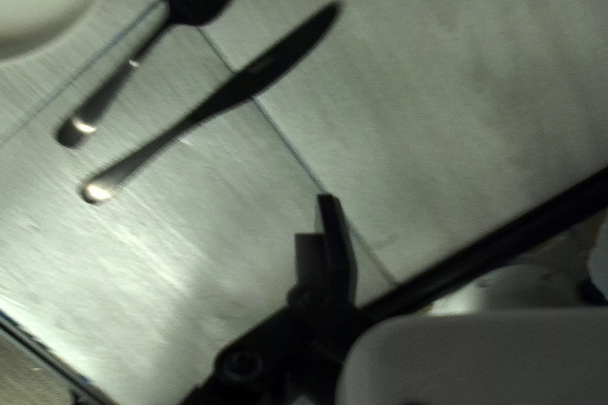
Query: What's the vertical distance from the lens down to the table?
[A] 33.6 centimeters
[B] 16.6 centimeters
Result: A
